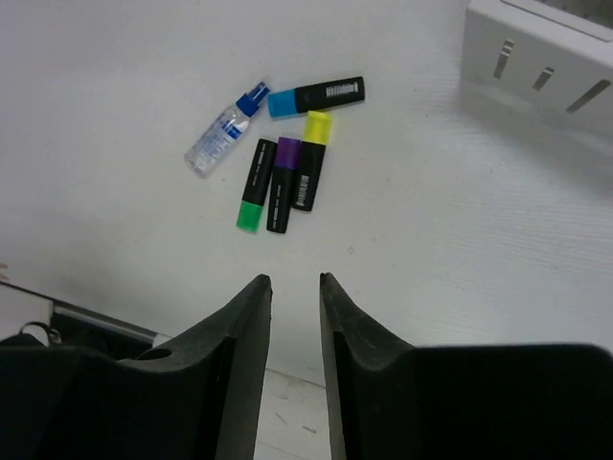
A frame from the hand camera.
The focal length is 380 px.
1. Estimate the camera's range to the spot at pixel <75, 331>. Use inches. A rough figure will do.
Around 22 in.
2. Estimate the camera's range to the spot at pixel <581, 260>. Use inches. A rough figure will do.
Around 13 in.
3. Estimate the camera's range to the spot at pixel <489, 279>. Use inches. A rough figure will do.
Around 14 in.
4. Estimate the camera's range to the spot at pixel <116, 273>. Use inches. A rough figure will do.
Around 21 in.
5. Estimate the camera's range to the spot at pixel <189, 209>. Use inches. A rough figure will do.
Around 19 in.
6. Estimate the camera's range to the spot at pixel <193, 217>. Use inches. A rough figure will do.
Around 19 in.
